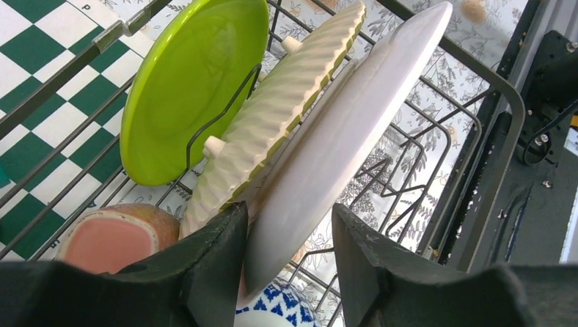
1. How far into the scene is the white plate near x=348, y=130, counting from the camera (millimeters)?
106
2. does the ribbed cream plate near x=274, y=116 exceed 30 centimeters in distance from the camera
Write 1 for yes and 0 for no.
0
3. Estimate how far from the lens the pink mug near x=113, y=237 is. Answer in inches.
5.9
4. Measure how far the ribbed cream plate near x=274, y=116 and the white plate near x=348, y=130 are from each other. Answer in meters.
0.040
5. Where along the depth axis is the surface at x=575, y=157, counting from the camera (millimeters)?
383
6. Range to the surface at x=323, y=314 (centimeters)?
26.8
